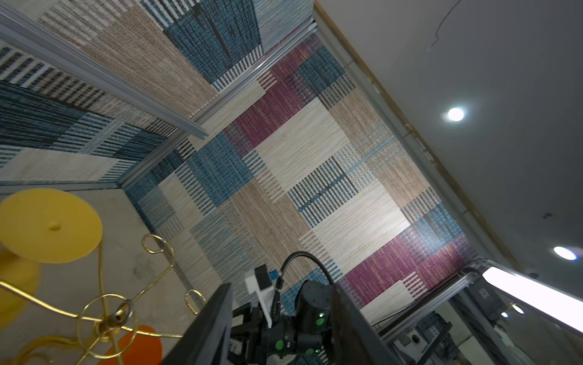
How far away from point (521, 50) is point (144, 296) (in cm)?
210.8

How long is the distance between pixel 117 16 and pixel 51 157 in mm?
419

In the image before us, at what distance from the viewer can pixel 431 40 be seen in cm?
156.8

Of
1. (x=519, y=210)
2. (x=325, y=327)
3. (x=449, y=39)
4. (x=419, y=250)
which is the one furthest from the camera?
(x=519, y=210)

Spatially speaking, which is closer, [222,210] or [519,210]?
[222,210]

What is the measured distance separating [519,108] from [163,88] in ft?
6.712

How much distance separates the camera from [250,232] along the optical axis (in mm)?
790

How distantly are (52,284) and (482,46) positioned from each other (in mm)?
2218

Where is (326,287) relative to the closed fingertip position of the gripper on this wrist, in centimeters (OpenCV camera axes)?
(8.9, 14.5, 29.1)

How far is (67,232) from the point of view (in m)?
0.189

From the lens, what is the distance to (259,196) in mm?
787

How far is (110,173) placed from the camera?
0.758 metres

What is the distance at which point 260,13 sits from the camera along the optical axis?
571 mm

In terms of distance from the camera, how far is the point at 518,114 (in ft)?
4.456

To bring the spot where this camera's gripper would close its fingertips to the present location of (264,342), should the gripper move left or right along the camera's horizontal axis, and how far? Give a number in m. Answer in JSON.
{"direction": "left", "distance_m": 0.024}

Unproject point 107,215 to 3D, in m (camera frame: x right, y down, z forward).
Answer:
(-0.549, 0.116, 0.653)

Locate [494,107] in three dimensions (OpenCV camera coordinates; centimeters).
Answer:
(153.8, -45.9, 145.8)

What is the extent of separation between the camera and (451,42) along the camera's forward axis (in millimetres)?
1448

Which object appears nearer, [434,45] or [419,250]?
[419,250]

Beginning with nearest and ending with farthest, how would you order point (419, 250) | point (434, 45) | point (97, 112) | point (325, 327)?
point (325, 327) < point (97, 112) < point (419, 250) < point (434, 45)

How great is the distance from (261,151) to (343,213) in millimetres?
379

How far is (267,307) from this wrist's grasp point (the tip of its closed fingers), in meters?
0.333

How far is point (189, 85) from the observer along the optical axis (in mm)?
638

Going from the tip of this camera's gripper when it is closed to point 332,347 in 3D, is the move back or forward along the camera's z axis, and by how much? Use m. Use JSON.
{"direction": "forward", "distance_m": 0.271}

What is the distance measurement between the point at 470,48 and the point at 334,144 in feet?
4.639

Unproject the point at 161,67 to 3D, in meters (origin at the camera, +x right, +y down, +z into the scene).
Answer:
(-0.301, -0.259, 0.521)

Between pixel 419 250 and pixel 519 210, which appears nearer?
pixel 419 250
